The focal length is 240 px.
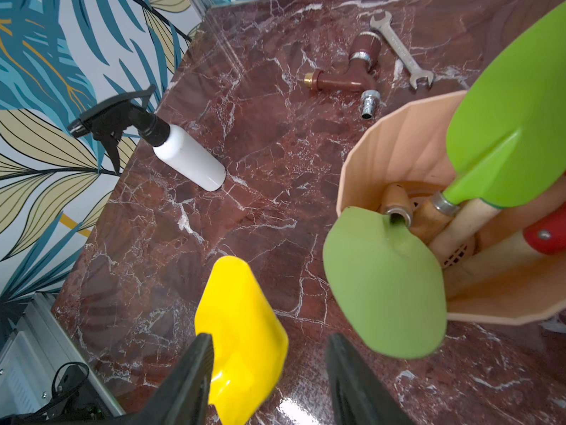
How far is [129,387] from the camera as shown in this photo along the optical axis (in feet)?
1.076

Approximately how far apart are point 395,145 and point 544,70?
9.0 centimetres

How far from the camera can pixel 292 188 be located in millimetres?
332

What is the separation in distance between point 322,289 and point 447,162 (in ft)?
0.562

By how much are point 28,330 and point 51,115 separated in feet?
1.280

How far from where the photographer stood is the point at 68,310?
42.0 centimetres

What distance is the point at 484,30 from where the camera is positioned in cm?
30.5

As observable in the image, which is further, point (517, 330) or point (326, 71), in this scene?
point (326, 71)

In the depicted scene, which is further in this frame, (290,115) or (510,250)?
(290,115)

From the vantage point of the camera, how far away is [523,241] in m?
0.152

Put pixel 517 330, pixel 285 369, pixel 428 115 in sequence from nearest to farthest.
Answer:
pixel 428 115
pixel 517 330
pixel 285 369

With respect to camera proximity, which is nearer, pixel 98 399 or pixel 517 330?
pixel 517 330

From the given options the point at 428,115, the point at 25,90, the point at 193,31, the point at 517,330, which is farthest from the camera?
the point at 193,31

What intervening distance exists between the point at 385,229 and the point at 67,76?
0.592 m

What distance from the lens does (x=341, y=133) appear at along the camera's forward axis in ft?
1.086

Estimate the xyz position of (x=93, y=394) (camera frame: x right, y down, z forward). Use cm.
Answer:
(-27.6, 24.7, 33.4)

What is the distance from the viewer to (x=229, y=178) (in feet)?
1.243

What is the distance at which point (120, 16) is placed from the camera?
18.28 inches

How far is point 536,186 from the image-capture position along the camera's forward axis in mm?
138

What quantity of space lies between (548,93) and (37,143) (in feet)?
2.141

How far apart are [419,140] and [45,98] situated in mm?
592

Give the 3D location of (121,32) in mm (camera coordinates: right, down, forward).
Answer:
(-339, -350, 472)

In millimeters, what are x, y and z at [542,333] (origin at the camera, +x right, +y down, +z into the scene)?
(212, 92, 211)
